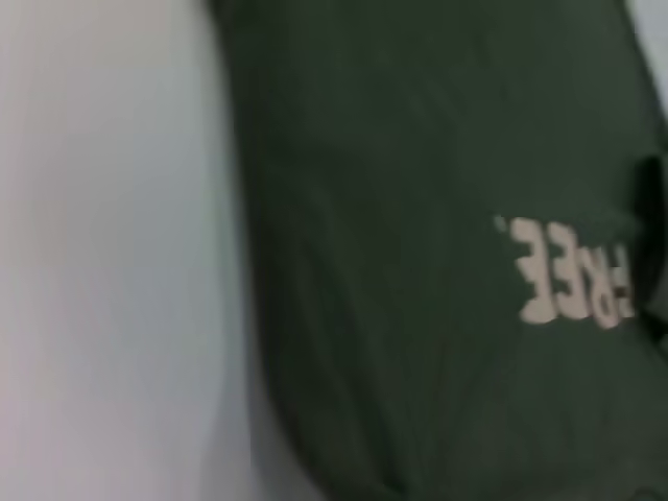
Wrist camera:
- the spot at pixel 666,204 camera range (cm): 48.2
